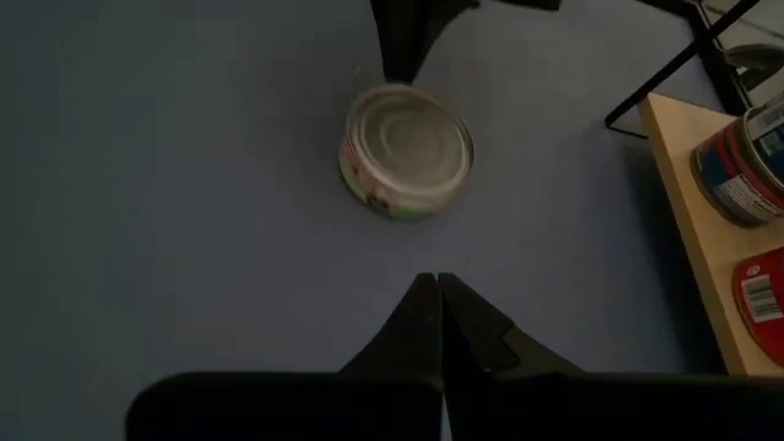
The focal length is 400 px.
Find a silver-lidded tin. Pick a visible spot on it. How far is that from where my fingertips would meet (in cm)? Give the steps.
Where the fingertips would meet: pixel (433, 291), depth ~ 10.9 cm
Silver-lidded tin: pixel (407, 151), depth ~ 24.2 cm
Forward = object depth - fingertip depth = 24.2 - 10.9 = 13.3 cm
Right of the fingertips ~ -0.3 cm
Down from the fingertips ~ -6.2 cm
Straight-line distance = sqrt(forward**2 + right**2 + down**2) = sqrt(13.3**2 + (-0.3)**2 + (-6.2)**2) = 14.7 cm
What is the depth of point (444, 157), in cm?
24.7
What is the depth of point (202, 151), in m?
0.232
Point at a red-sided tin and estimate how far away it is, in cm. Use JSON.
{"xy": [757, 277], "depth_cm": 25.9}
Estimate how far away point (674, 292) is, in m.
0.312
